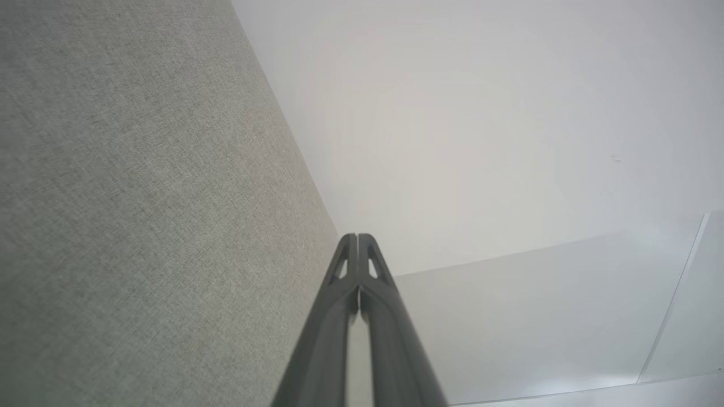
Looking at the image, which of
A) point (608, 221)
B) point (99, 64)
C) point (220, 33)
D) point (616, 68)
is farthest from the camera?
point (608, 221)

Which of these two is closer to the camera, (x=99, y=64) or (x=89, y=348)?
(x=89, y=348)

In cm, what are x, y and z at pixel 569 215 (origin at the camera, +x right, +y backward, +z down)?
(52.8, -69.4, 5.0)

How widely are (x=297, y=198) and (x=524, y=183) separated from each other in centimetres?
55.2

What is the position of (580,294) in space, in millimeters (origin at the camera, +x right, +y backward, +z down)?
(669, -830, 303)

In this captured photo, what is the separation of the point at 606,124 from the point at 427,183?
391 mm

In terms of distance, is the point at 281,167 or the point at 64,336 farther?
the point at 281,167

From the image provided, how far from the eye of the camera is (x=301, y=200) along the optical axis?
15.08 inches

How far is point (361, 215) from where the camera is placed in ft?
2.42

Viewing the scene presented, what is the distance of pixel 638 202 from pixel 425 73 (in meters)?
0.62

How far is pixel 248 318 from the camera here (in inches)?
8.71

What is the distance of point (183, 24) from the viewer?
243mm

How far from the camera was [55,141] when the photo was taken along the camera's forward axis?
12.7 cm

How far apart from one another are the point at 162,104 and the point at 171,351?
6.46 inches

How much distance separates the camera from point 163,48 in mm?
211

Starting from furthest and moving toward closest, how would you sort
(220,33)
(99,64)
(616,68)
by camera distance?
(616,68) > (220,33) > (99,64)

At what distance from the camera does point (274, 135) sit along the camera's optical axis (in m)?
0.36

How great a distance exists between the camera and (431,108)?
0.59 metres

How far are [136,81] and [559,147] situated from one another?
2.376ft

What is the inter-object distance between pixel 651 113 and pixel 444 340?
34.21 inches

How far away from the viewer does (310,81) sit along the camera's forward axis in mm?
581

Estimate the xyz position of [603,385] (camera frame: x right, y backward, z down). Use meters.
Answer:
(0.974, -1.060, 0.769)

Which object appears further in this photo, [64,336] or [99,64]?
[99,64]
